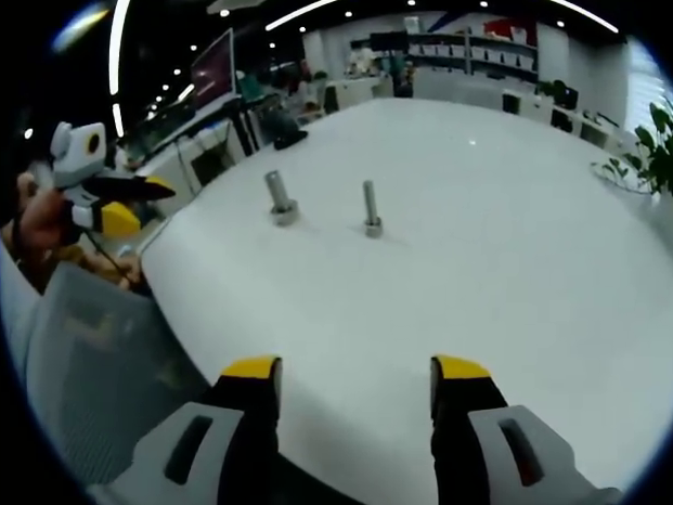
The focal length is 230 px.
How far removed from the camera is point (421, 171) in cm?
32.5

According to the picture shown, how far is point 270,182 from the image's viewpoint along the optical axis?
9.91 inches

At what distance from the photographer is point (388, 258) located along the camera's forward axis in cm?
21.4

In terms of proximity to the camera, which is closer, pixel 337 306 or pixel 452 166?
pixel 337 306

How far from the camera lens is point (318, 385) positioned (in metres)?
0.14

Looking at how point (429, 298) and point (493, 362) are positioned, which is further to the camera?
point (429, 298)

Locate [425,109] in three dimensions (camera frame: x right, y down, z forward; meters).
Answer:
(0.310, -0.513, 0.664)

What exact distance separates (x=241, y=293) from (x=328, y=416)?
5.90 inches

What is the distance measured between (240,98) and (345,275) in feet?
2.02

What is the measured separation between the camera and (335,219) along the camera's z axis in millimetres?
275

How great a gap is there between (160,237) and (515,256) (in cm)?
57.1

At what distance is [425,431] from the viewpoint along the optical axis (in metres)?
0.10

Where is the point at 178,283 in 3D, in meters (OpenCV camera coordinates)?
(-0.214, 0.040, 0.256)

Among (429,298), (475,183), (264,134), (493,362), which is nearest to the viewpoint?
(493,362)

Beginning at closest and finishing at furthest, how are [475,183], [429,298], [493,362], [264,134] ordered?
[493,362] → [429,298] → [475,183] → [264,134]

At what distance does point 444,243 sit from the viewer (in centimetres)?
21.3

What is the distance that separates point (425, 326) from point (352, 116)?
0.76 m

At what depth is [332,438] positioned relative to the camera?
0.11 m

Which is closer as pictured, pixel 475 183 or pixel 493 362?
pixel 493 362

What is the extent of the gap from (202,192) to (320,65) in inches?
146.70

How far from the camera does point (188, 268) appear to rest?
27.4 centimetres

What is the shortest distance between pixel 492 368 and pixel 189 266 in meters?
0.36

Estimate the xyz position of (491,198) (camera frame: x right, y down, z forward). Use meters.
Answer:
(0.204, -0.073, 0.250)
